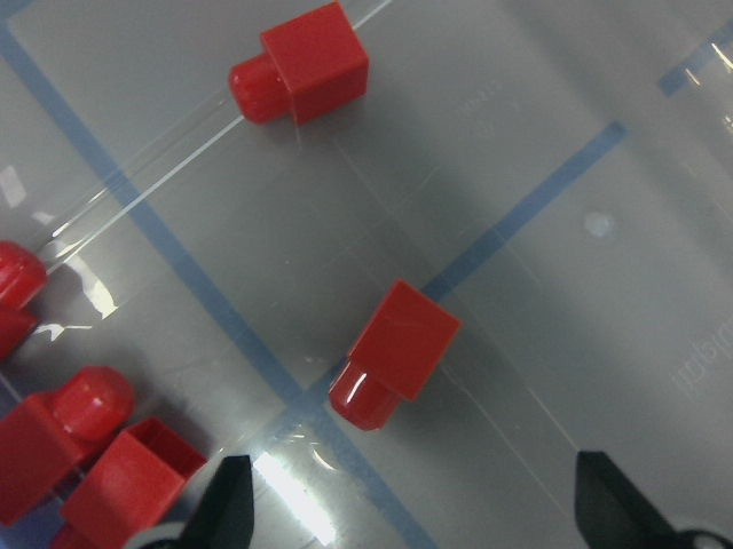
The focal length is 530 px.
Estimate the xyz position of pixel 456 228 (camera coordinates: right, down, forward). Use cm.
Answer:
(4.1, -2.3, 25.1)

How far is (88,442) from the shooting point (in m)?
0.20

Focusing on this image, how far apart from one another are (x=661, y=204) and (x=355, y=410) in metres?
0.18

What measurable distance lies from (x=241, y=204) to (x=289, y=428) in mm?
104

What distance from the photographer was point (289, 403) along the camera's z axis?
23.5cm

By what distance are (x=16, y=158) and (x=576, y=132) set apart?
0.26 metres

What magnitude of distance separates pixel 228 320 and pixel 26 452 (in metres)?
0.09

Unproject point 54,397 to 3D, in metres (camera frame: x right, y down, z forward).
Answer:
(-0.119, 0.046, 0.201)

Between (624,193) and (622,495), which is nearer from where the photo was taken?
(622,495)

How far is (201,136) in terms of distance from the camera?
0.813 ft

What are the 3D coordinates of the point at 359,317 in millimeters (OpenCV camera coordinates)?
(-5, 19, 242)

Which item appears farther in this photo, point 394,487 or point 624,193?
point 624,193

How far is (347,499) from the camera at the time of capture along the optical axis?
0.759 ft

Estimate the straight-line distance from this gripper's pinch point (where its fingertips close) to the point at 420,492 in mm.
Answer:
83

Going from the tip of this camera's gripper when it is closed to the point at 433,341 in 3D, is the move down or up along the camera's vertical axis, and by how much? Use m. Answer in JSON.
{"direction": "up", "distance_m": 0.032}

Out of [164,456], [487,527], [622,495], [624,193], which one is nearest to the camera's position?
[622,495]

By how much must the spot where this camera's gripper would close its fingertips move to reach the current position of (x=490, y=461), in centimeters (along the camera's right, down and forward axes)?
(4.2, 2.5, 7.7)

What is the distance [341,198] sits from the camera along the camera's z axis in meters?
0.25

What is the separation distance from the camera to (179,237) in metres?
0.24

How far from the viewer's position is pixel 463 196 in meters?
0.25

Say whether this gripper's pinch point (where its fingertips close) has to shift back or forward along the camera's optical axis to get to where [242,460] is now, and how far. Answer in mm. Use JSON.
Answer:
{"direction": "back", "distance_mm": 19}

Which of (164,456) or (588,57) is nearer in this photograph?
(164,456)

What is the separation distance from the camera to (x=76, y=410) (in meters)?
0.20

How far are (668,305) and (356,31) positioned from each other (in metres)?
0.20

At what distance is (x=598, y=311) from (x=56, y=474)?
235 mm

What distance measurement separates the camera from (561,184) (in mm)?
256

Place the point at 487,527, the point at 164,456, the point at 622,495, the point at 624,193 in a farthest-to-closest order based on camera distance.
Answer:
the point at 624,193 → the point at 487,527 → the point at 164,456 → the point at 622,495
